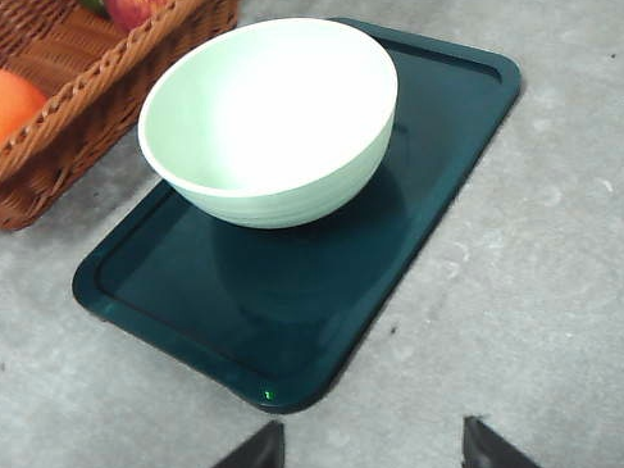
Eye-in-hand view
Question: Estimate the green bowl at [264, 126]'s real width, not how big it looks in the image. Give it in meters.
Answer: About 0.128 m

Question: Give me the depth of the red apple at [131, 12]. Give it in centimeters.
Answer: About 37.8 cm

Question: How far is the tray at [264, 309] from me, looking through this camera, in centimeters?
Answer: About 29.8 cm

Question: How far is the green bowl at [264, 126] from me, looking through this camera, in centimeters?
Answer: About 34.8 cm

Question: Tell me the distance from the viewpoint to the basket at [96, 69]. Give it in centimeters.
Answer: About 32.6 cm

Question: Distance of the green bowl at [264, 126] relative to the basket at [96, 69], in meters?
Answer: About 0.096 m

